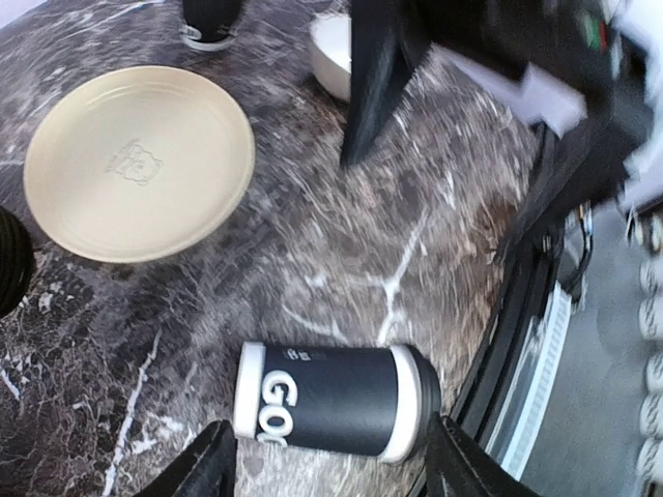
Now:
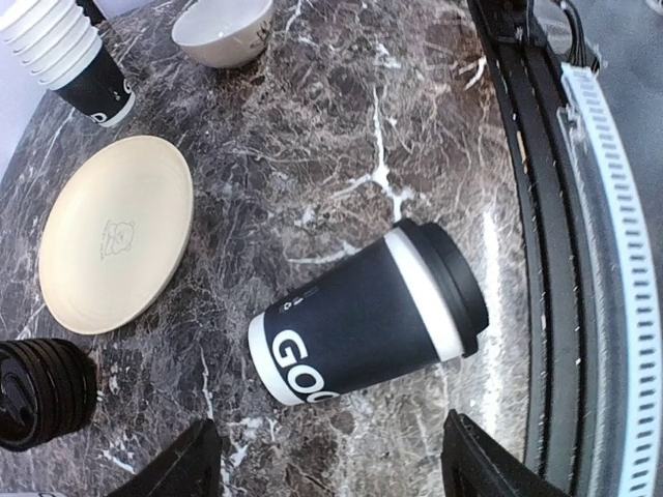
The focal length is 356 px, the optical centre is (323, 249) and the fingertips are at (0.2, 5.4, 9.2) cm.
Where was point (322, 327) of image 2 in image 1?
[318, 390]
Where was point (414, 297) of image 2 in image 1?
[398, 408]
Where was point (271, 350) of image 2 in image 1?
[262, 382]
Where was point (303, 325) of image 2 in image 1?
[303, 380]
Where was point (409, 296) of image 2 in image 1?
[395, 406]
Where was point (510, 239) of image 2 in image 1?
[448, 397]
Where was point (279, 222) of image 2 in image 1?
[293, 268]
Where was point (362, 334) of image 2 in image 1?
[347, 413]
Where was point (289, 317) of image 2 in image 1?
[293, 366]
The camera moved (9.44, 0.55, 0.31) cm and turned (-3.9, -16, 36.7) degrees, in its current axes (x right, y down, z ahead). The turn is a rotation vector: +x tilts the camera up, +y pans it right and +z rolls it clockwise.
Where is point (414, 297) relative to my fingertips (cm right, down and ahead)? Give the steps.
In image 1: (398, 408)
Lens distortion: too large to triangulate
Depth by eye ≈ 15.8 cm
Right of the camera ≈ 4.2 cm
Down from the camera ≈ 2.2 cm
Offset = (right, down, depth) - fingertips = (4.2, 2.2, 15.8) - (0.2, 5.4, 9.2) = (4.0, -3.2, 6.6) cm
Between the fingers? no
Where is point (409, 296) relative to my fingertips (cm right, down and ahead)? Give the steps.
In image 1: (395, 406)
Lens distortion: too large to triangulate
Depth by eye ≈ 16.0 cm
Right of the camera ≈ 4.0 cm
Down from the camera ≈ 2.2 cm
Offset = (right, down, depth) - fingertips = (4.0, 2.2, 16.0) - (0.2, 5.4, 9.2) = (3.8, -3.2, 6.8) cm
Between the fingers? no
